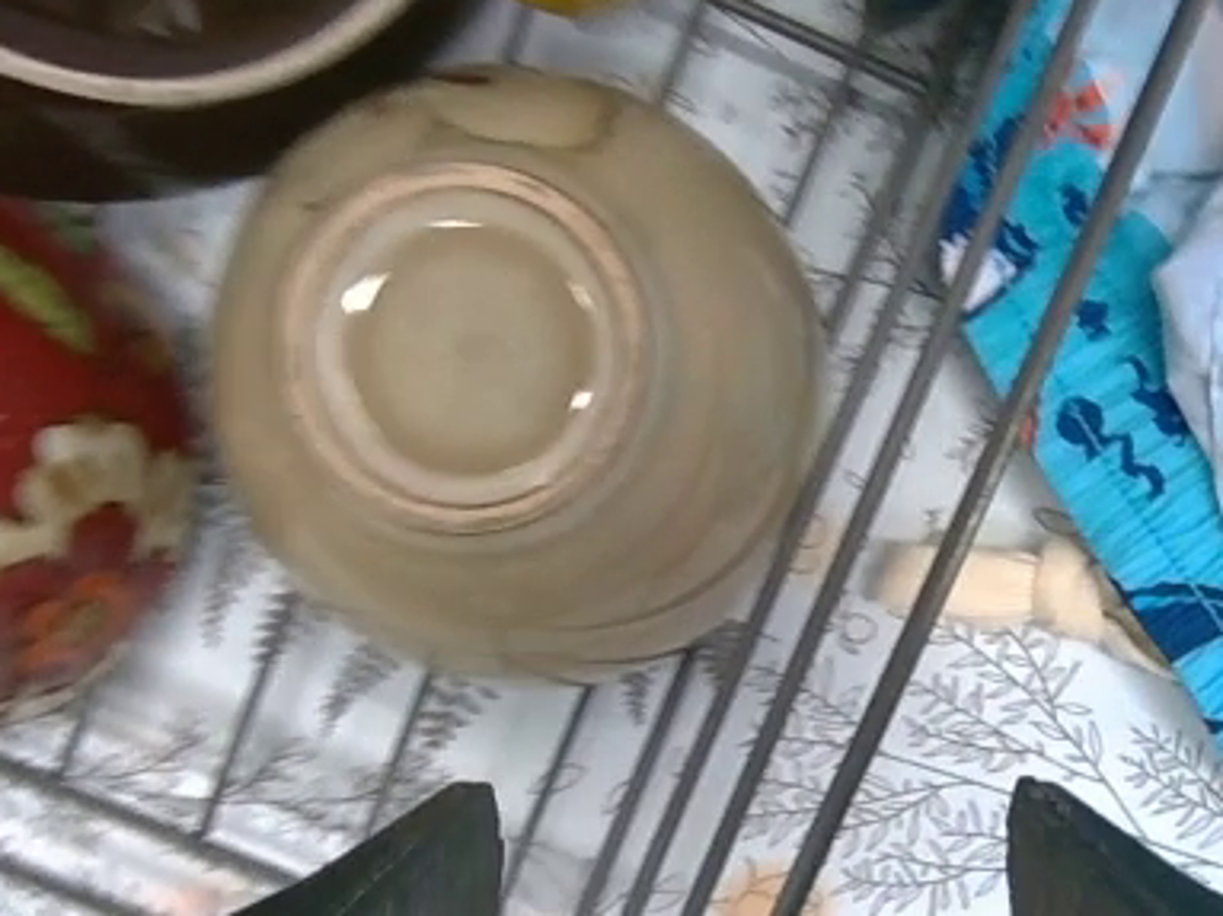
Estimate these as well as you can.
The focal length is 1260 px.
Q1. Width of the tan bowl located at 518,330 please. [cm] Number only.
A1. 9.3

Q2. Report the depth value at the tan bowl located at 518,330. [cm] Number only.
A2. 18.0

